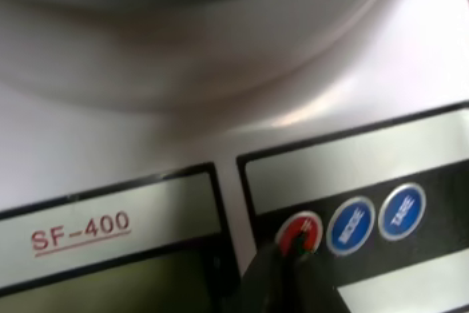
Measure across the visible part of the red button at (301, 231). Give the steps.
Physical size ~ 1.2 cm
Endpoints: (277, 234), (323, 230)
Size in pixels = sqrt((323 - 277)**2 + (234 - 230)**2) = 46 px
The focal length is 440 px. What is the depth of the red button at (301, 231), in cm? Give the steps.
Distance = focal length * physical size / size in pixels = 440 * 1.2 / 46 = 11.5 cm
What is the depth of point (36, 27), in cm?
9.7
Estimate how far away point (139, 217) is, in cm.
10.4
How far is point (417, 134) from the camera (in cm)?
11.5
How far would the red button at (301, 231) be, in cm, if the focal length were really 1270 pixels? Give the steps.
Distance = focal length * physical size / size in pixels = 1270 * 1.2 / 46 = 33.1 cm
